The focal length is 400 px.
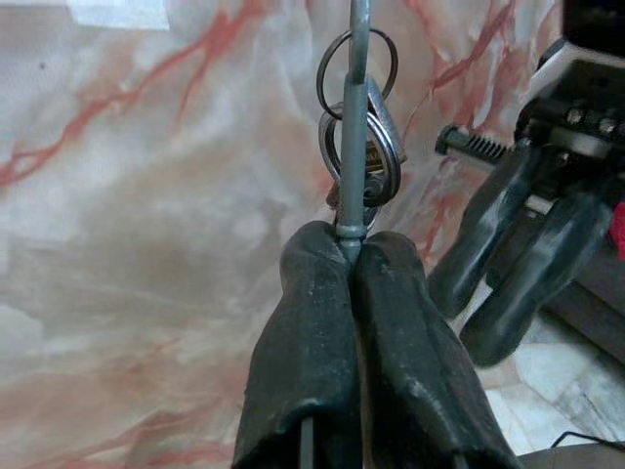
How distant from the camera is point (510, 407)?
0.976m

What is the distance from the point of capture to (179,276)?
237mm

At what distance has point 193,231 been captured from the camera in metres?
0.227

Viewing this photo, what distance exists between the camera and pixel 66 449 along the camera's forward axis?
25.2cm

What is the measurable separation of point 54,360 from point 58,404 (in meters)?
0.036

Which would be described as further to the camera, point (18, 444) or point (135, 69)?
point (18, 444)

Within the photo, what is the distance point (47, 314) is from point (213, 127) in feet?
0.411

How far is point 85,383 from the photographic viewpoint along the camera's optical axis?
23.4 cm

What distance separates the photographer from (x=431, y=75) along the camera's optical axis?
290 mm

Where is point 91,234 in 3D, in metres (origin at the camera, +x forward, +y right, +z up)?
(0.191, -0.109, 0.001)

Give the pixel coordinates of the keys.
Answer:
(379, 126)

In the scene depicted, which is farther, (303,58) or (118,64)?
(303,58)

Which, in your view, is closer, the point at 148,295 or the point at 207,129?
the point at 207,129

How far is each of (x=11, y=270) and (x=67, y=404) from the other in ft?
0.336

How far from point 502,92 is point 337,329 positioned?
386mm

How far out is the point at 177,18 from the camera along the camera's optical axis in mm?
167

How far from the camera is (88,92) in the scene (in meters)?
0.161

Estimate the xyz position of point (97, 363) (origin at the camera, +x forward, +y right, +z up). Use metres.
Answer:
(0.232, -0.129, -0.075)
